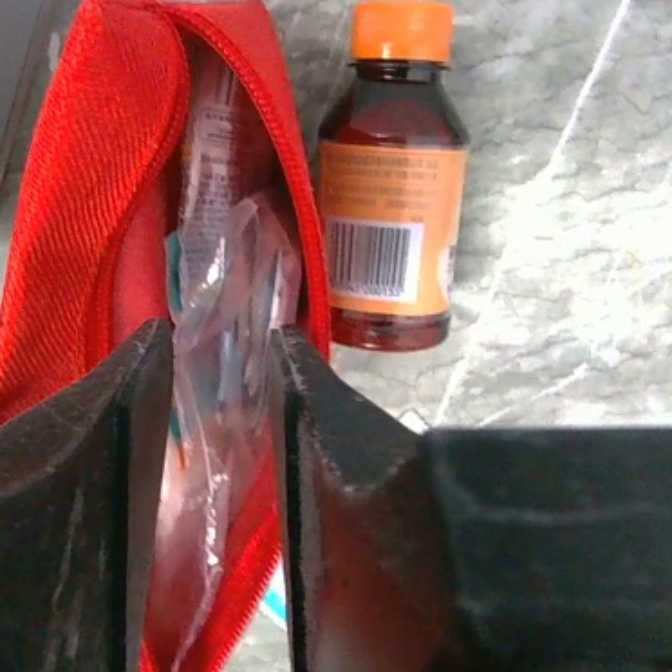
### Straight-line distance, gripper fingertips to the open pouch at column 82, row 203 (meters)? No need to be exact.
About 0.04 m.

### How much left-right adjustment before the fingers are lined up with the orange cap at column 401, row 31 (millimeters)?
About 45 mm right.

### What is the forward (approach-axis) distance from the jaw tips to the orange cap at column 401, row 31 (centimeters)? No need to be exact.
9 cm along the approach axis.

